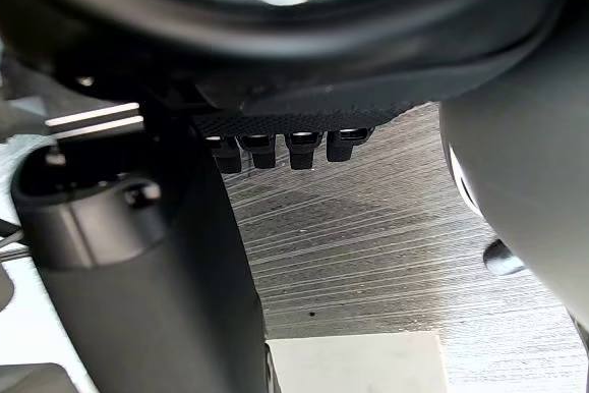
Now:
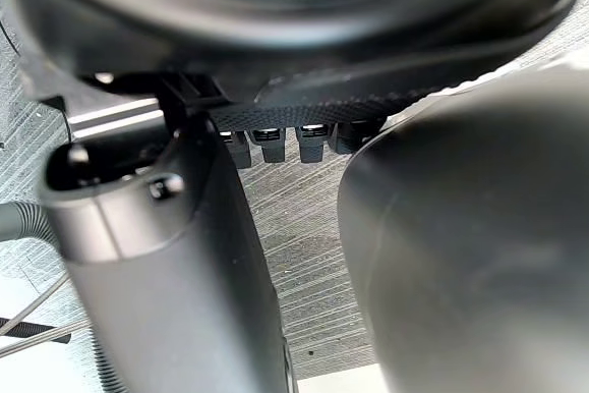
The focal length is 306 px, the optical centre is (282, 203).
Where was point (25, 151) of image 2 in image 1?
hidden
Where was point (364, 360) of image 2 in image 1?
[365, 329]
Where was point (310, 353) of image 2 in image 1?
[311, 314]
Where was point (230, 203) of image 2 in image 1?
on the gripper
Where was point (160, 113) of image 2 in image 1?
moved
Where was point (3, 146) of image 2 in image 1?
hidden
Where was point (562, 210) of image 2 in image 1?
out of view
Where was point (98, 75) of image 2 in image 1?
moved
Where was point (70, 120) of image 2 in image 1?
moved
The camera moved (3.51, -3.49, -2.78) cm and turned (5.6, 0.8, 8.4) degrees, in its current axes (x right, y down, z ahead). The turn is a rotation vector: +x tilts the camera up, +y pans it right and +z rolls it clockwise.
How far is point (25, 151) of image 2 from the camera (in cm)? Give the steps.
Match in image 1: hidden, so can't triangulate
Depth ≈ 86.4 cm
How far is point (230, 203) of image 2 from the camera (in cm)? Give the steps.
Match in image 1: it moves with the camera, so can't triangulate
Depth ≈ 6.2 cm
